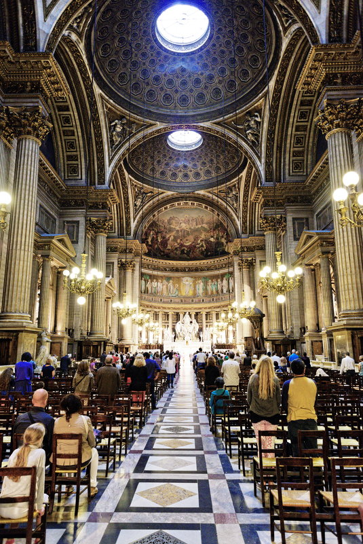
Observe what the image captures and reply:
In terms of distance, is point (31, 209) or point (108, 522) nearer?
point (108, 522)

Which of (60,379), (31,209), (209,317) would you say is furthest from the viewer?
(209,317)

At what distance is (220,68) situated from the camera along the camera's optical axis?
25.5 meters

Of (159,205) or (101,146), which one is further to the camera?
(159,205)

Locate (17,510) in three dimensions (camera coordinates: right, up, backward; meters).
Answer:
(-1.26, -1.84, -3.01)

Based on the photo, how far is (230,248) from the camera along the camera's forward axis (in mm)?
38750

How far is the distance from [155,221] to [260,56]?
21904 millimetres

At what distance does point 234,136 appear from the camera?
88.2 feet

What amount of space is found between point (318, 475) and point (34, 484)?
2.80 m

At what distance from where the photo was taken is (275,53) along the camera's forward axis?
2112 cm

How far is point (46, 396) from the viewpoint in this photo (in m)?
4.41

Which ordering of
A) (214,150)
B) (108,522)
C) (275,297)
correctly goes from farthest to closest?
(214,150) > (275,297) > (108,522)

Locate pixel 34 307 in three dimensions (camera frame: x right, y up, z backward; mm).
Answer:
(-6985, -1706, -18438)

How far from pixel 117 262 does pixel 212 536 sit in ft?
103

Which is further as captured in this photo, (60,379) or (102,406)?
(60,379)

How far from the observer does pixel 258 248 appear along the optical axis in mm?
34000

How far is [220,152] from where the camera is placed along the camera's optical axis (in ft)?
111

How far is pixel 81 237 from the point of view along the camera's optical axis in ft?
75.3

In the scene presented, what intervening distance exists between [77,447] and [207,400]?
21.7ft

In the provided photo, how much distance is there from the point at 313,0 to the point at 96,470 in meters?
16.2

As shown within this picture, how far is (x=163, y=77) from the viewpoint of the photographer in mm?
26422

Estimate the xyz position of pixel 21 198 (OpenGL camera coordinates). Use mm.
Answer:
(-5346, 2447, -12977)

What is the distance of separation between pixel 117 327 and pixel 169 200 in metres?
13.6
